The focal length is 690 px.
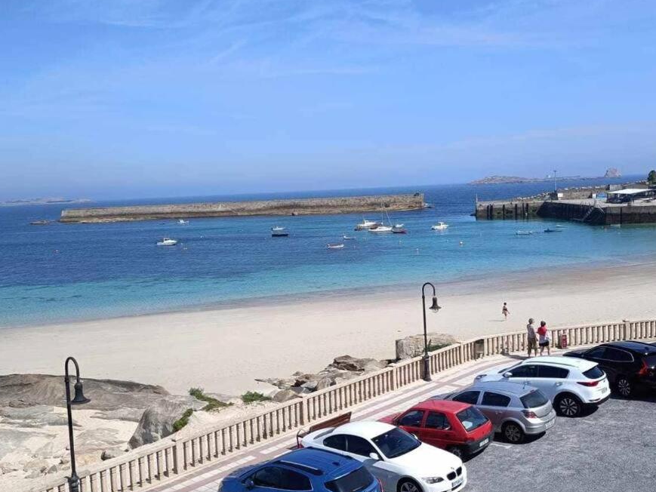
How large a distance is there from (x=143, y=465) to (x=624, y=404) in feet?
33.8

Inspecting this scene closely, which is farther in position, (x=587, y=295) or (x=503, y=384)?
(x=587, y=295)

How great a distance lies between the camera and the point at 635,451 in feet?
40.9

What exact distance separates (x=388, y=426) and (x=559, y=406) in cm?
505

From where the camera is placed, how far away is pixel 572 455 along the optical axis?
1247 centimetres

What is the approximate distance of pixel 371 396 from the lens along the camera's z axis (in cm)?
1651

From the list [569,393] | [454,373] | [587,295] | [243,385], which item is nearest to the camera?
[569,393]

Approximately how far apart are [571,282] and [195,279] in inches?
1209

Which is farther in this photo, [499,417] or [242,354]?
[242,354]

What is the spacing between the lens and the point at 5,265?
78.5 meters

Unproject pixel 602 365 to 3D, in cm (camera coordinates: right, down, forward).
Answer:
(643, 280, 1611)

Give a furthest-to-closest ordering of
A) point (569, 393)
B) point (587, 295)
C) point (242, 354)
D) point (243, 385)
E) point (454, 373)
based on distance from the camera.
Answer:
1. point (587, 295)
2. point (242, 354)
3. point (243, 385)
4. point (454, 373)
5. point (569, 393)

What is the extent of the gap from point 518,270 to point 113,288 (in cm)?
3338

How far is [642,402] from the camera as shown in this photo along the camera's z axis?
50.2 feet

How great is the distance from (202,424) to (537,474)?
6710 mm

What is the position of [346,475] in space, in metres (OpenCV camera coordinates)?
(0.26, 3.13, 9.40)

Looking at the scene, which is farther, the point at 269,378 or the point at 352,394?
the point at 269,378

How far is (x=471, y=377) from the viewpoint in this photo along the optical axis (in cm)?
1808

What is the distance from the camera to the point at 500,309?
38.3m

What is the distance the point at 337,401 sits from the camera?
15631 mm

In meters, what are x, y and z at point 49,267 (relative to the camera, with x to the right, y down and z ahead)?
(-29.89, 2.32, 73.68)

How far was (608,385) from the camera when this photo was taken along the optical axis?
15333 millimetres

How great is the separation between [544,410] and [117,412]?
1248cm
